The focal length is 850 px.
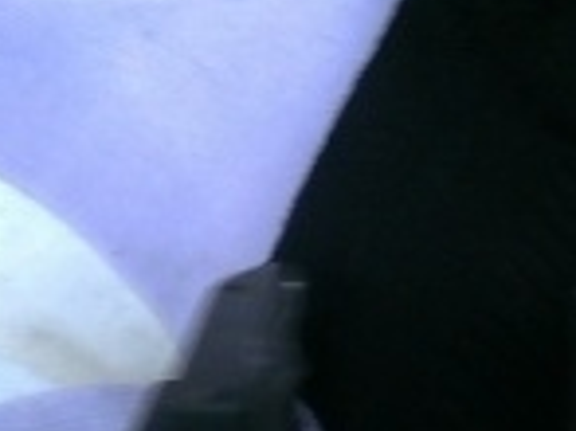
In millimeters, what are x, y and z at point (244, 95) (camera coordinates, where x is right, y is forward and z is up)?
(-6, 128, 17)

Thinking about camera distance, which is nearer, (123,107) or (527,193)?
(527,193)

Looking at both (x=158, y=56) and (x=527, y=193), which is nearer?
(x=527, y=193)

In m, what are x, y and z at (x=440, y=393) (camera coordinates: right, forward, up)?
(0.018, 0.096, -0.021)

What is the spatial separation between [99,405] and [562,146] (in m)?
0.07

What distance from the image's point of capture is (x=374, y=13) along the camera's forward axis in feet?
0.41

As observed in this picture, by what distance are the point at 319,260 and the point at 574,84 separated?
37 mm

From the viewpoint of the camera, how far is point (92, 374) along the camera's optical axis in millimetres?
120

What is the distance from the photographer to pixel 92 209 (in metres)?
0.13

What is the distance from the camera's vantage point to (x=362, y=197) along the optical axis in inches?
4.14

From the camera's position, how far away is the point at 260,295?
3.73 inches

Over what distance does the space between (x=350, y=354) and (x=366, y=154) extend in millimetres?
28

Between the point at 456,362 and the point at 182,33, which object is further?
the point at 182,33

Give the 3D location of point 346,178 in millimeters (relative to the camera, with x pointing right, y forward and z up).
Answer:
(8, 114, 5)

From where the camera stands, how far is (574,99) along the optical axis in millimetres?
101

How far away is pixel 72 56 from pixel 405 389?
74mm

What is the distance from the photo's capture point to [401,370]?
0.10 meters

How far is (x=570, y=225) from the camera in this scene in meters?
0.10

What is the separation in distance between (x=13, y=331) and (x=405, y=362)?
0.194ft

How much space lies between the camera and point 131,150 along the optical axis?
130 millimetres
